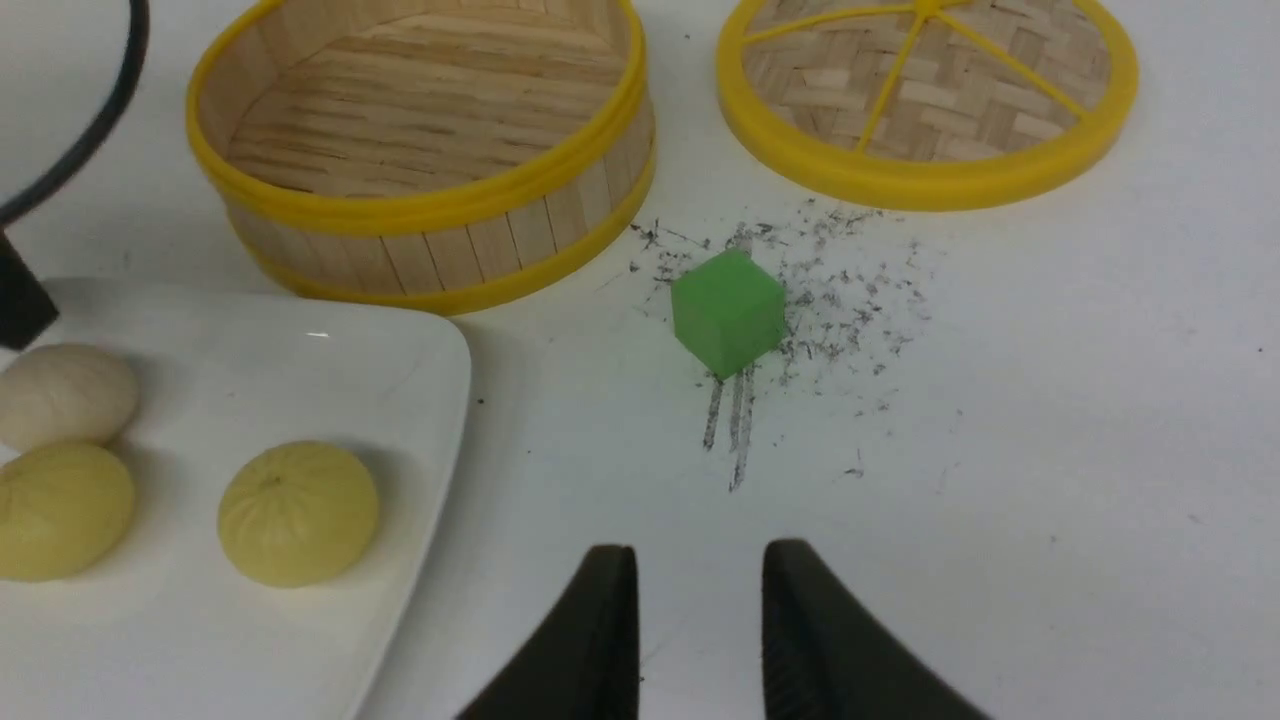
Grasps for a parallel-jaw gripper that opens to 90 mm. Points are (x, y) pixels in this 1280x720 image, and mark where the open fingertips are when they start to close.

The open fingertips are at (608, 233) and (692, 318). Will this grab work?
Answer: No

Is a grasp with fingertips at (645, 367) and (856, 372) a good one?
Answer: No

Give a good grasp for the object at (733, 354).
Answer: [[630, 319], [831, 322]]

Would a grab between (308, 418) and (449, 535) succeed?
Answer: No

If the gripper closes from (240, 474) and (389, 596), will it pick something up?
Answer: Yes

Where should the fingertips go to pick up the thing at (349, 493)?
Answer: [[216, 597], [400, 469]]

